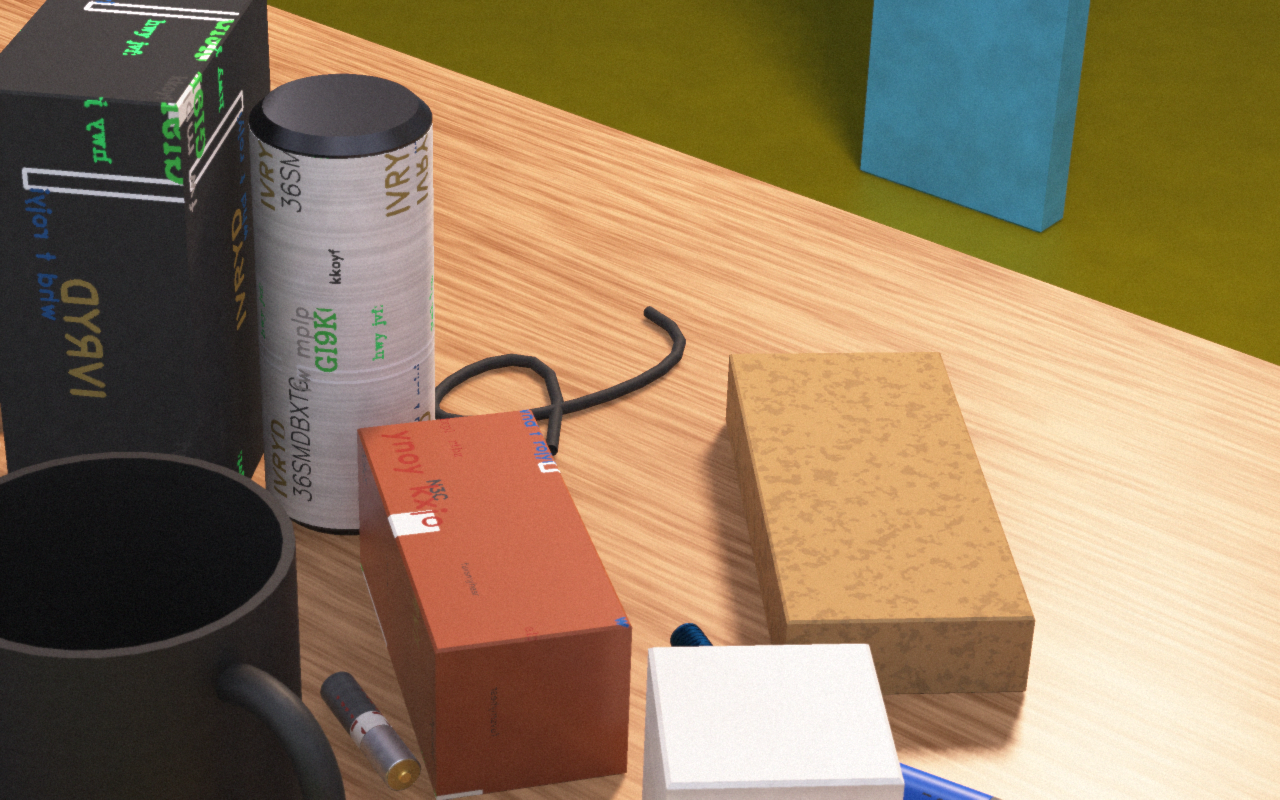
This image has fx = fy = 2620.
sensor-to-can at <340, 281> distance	75.6 cm
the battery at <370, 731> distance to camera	70.4 cm
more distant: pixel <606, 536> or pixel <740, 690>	pixel <606, 536>
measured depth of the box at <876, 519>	77.3 cm
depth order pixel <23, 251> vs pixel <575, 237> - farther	pixel <575, 237>
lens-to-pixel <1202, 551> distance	81.2 cm
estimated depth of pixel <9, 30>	114.2 cm
